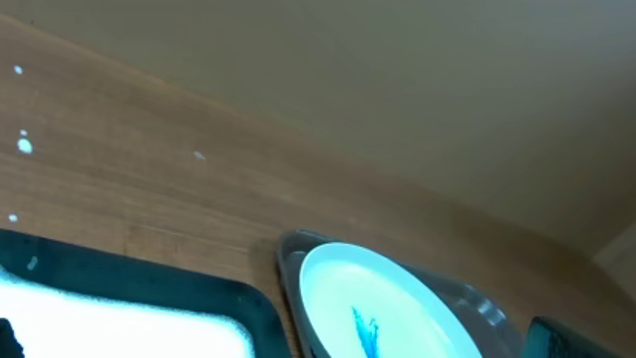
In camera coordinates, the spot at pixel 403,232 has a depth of 62.8 centimeters.
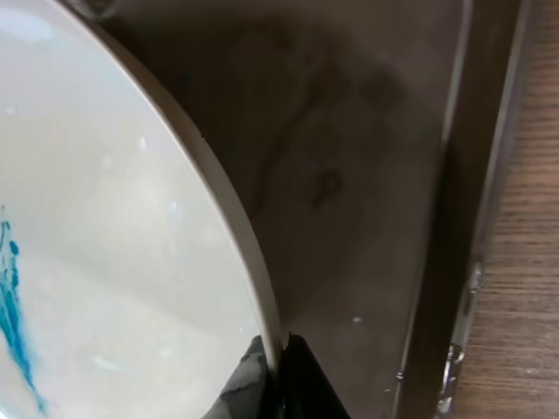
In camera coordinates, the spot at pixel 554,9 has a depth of 11.6 centimeters.
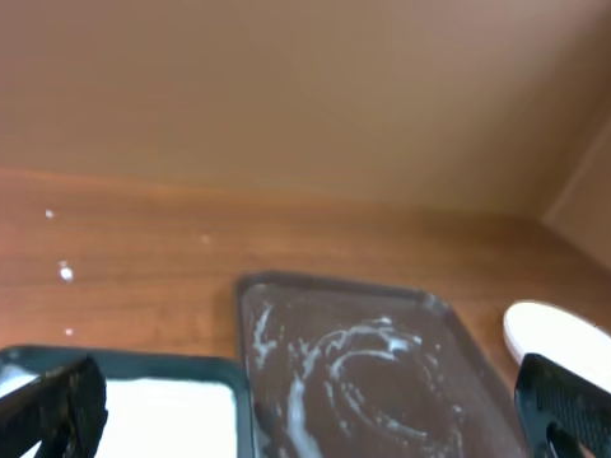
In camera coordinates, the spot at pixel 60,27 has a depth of 48.4 centimeters.
